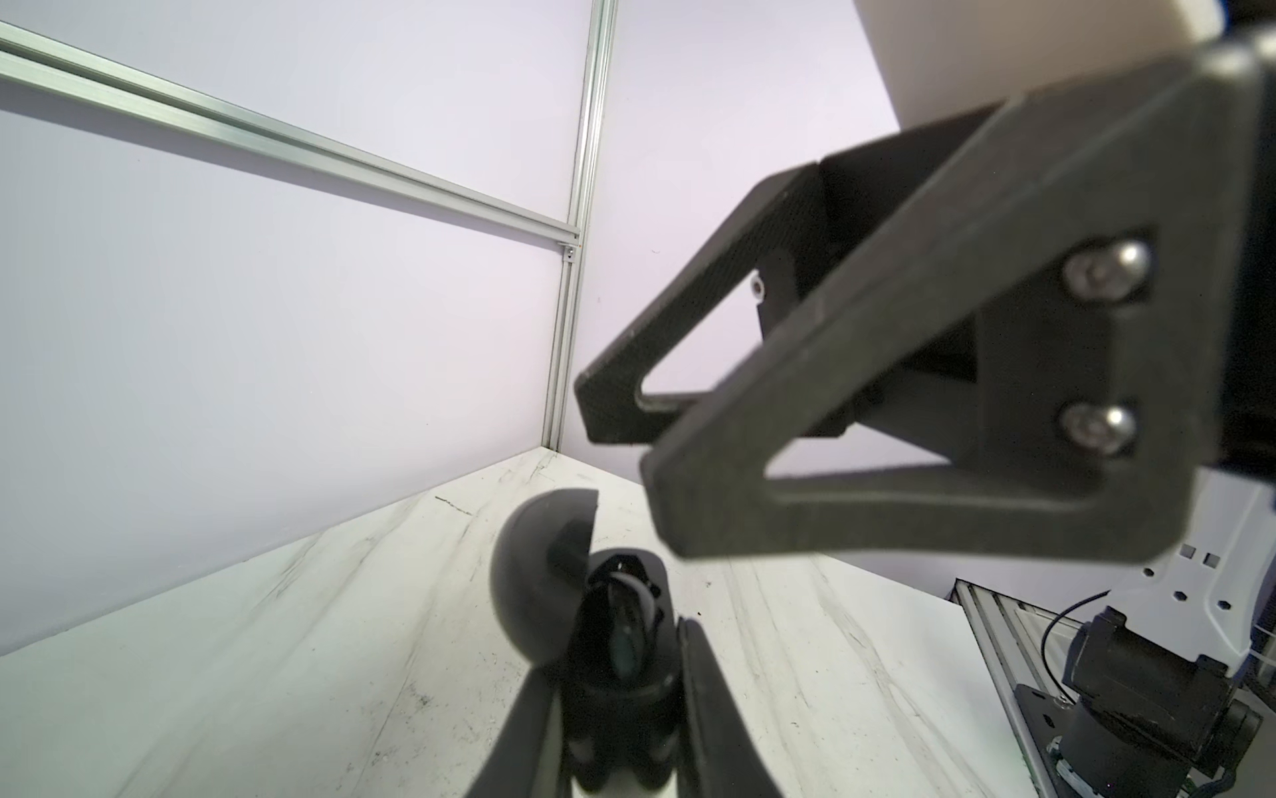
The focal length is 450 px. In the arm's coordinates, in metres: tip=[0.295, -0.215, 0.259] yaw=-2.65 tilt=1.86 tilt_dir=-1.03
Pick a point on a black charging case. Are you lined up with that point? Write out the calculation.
Black charging case: pixel (622, 697)
Going straight down, the gripper lands at: (628, 647)
Error right in the picture ≈ -0.003 m
Error up in the picture ≈ -0.023 m
Picture right, in the arm's axes = (cos(yaw), sin(yaw)) = (cos(-2.65), sin(-2.65)) = (-0.882, -0.472)
Picture up, in the arm's axes = (-sin(yaw), cos(yaw)) = (0.472, -0.882)
Move = error right × picture right + error up × picture up = -0.003 × (-0.882, -0.472) + (-0.023) × (0.472, -0.882) = (-0.008, 0.022) m
Goal = tip + move = (0.295, -0.215) + (-0.008, 0.022) = (0.287, -0.193) m
Distance to move = √((-0.008)² + 0.022²) = 0.023 m
Lined up (within 0.02 m)? 0.023 ≥ 0.02, so no
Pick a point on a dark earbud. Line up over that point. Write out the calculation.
Dark earbud: pixel (625, 622)
Going straight down, the gripper lands at: (628, 647)
Error right in the picture ≈ -0.003 m
Error up in the picture ≈ -0.013 m, after correcting for the viewing angle (in raw pixels, the point is above the landing spot)
Picture right, in the arm's axes = (cos(yaw), sin(yaw)) = (cos(-2.65), sin(-2.65)) = (-0.882, -0.472)
Picture up, in the arm's axes = (-sin(yaw), cos(yaw)) = (0.472, -0.882)
Move = error right × picture right + error up × picture up = -0.003 × (-0.882, -0.472) + (-0.013) × (0.472, -0.882) = (-0.003, 0.013) m
Goal = tip + move = (0.295, -0.215) + (-0.003, 0.013) = (0.292, -0.202) m
Distance to move = √((-0.003)² + 0.013²) = 0.013 m
Lined up before moving (within 0.02 m)? 0.013 < 0.02, so yes
